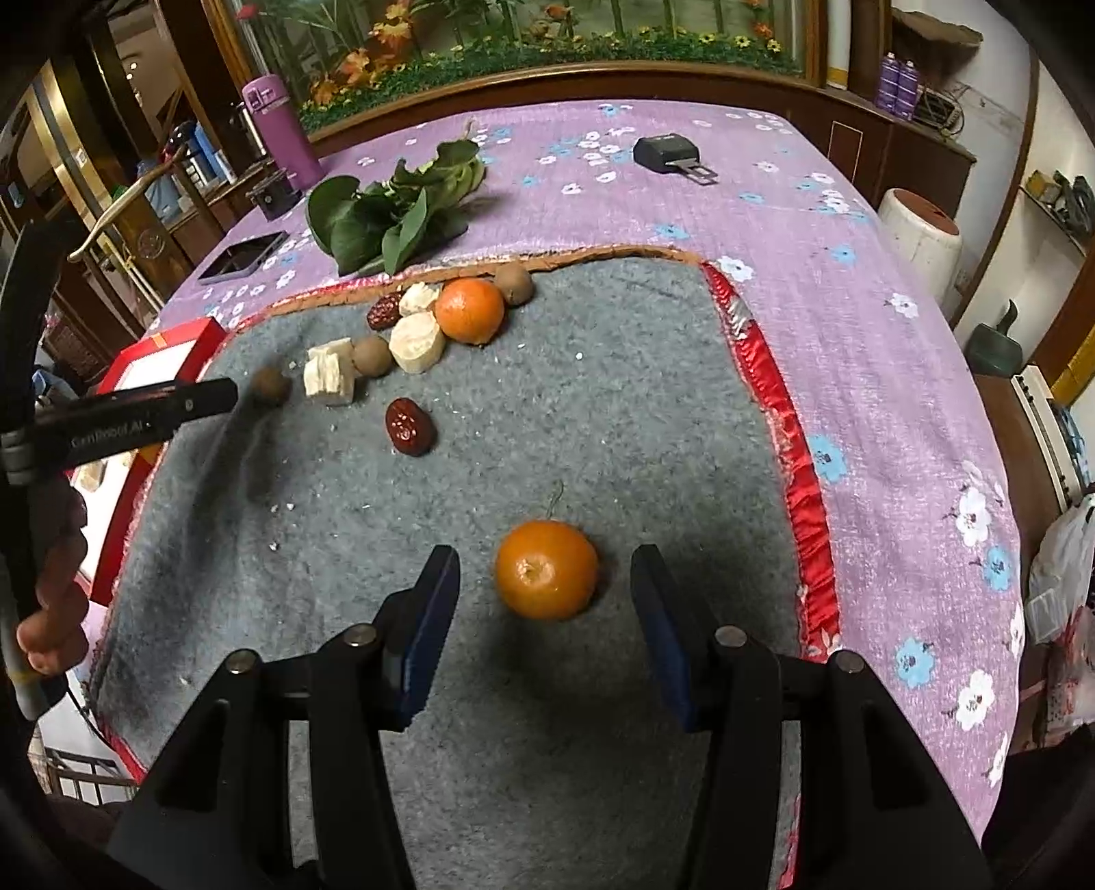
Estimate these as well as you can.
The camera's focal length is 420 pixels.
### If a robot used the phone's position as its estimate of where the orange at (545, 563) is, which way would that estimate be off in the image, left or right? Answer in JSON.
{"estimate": "left"}

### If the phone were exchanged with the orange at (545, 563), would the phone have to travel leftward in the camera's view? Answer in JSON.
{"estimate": "no"}

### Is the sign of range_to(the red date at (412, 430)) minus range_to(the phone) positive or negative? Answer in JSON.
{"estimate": "negative"}

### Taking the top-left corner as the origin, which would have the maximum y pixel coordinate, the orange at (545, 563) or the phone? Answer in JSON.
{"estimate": "the orange"}

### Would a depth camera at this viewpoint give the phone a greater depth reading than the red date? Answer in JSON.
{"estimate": "yes"}

